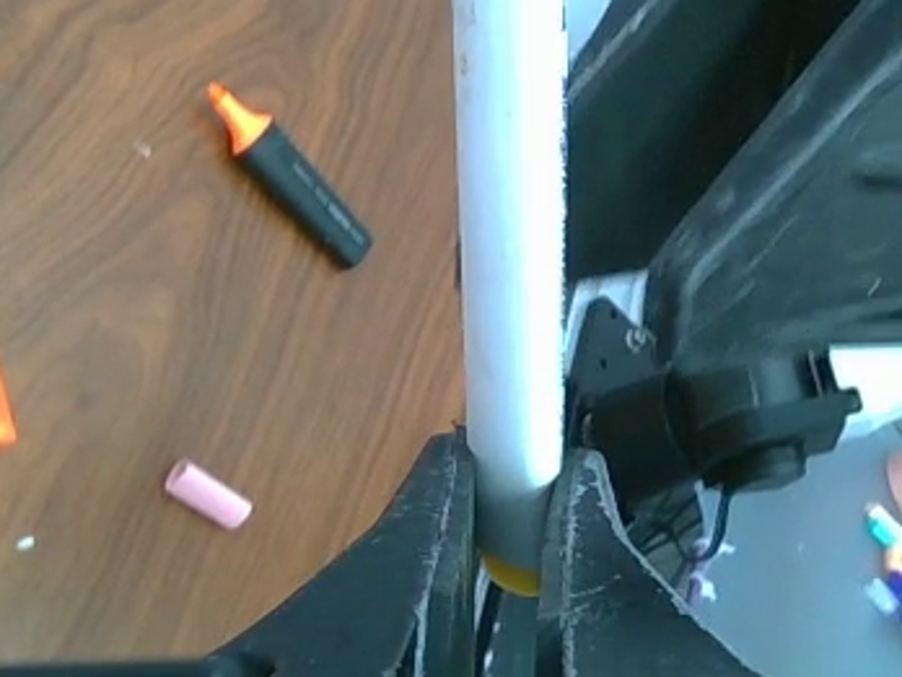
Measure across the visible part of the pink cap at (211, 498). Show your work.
Real span ≈ 3.1 cm
Edges: (172, 472), (243, 520)
Span in the image = √((243 - 172)² + (520 - 472)²) = 86 px
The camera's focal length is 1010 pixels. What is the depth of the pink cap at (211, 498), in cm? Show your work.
Depth = focal length · real span / span in the image = 1010 · 3.1 / 86 = 36.4 cm
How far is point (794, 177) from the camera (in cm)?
11.9
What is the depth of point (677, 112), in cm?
15.6
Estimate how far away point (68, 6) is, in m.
0.404
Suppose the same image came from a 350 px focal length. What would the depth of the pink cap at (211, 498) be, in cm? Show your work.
Depth = focal length · real span / span in the image = 350 · 3.1 / 86 = 12.6 cm
